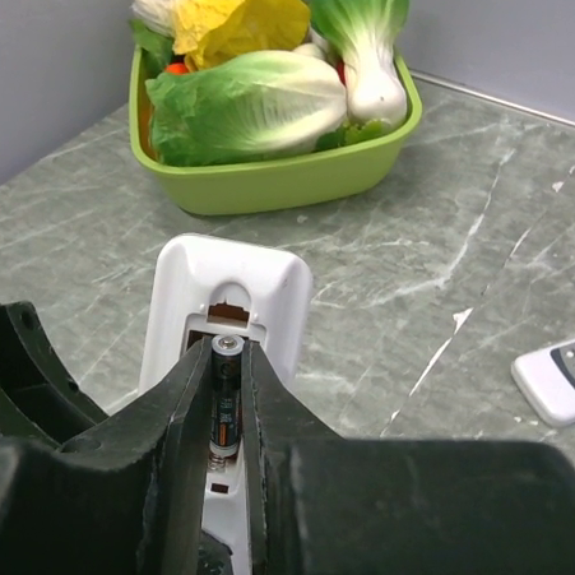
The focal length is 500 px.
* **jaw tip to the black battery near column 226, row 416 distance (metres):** 0.019
